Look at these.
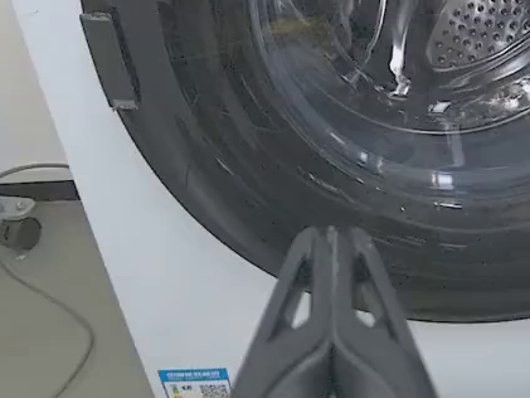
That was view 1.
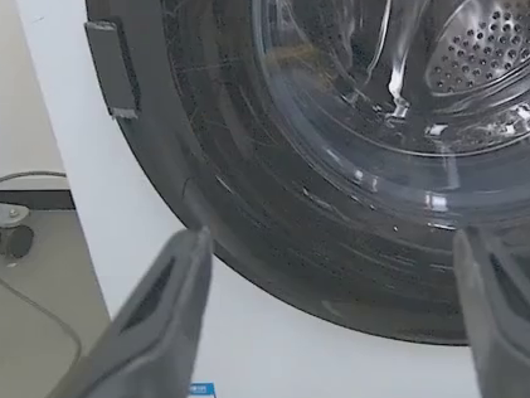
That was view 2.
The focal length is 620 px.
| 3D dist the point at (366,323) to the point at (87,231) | 23.3 cm. |
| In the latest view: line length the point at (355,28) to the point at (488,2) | 9.6 cm. |
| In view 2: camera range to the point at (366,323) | 48.0 cm. |
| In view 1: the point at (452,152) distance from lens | 47.4 cm. |
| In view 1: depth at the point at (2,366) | 86.6 cm. |
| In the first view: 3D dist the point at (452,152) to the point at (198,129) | 19.8 cm. |
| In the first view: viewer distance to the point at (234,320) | 56.2 cm. |
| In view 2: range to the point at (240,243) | 45.9 cm. |
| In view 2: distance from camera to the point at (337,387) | 58.0 cm. |
